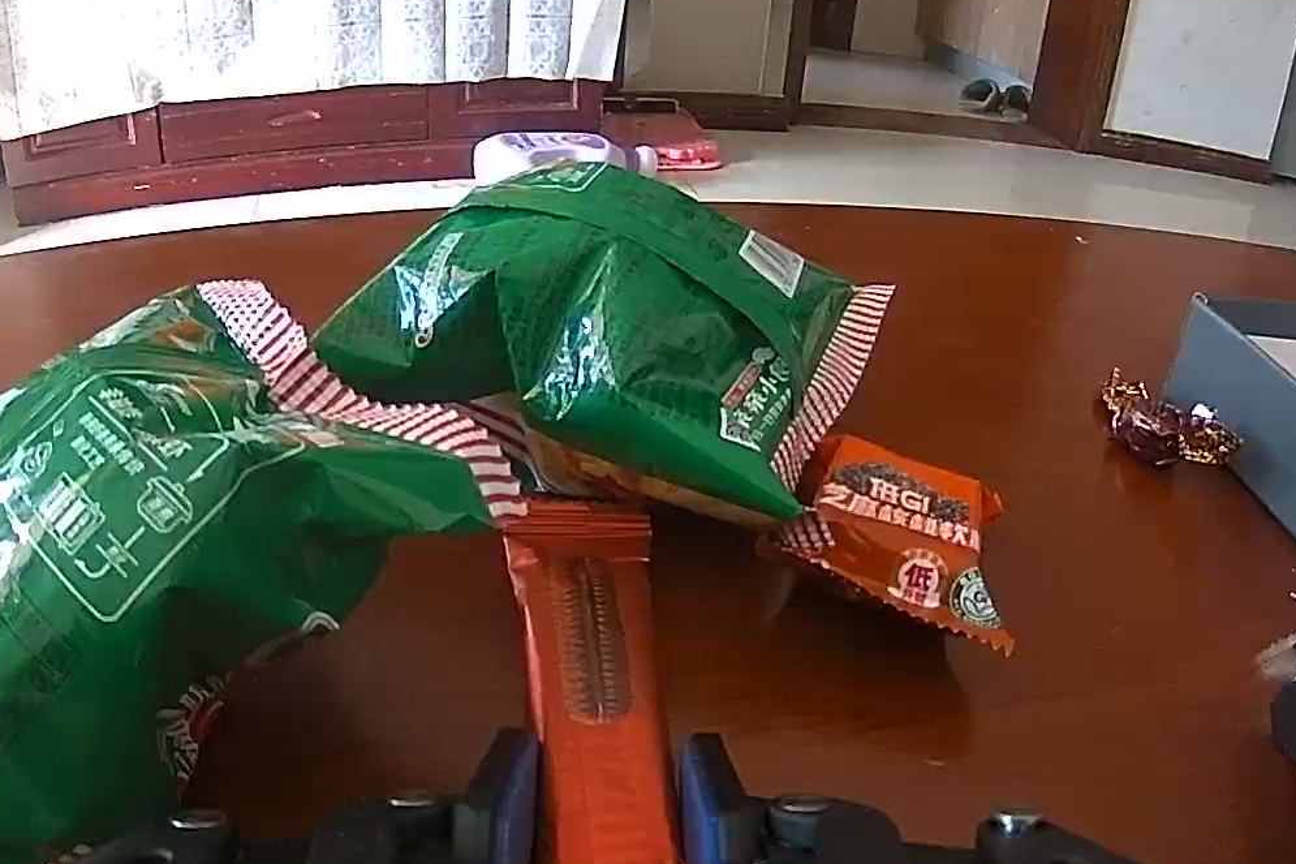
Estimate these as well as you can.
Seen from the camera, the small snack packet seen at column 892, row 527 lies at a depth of 194 millimetres.
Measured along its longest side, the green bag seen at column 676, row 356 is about 102 millimetres.
